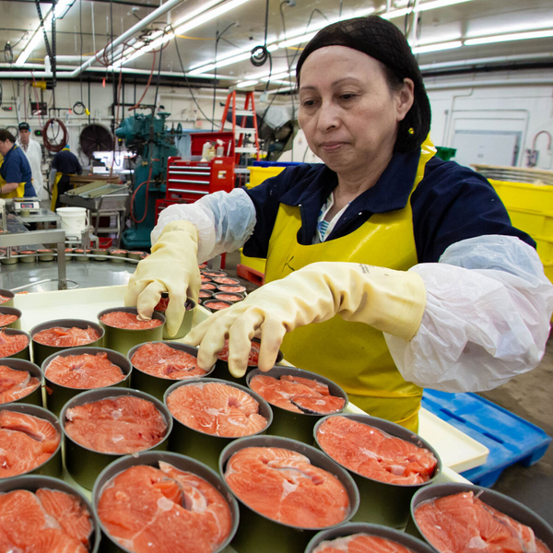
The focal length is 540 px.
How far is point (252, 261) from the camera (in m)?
2.306
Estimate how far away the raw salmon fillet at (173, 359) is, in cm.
52.9
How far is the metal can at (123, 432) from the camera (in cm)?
38.7
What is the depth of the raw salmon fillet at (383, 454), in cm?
43.1
